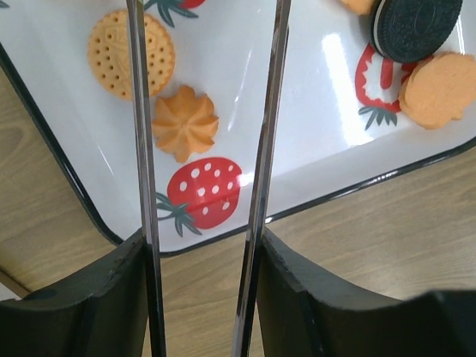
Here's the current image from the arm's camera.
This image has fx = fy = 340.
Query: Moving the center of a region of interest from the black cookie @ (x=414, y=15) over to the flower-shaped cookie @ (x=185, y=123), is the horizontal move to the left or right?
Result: left
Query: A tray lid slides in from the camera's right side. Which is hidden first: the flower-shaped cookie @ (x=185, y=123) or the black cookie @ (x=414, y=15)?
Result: the black cookie
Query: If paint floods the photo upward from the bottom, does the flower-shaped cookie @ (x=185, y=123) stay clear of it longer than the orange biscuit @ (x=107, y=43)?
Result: no
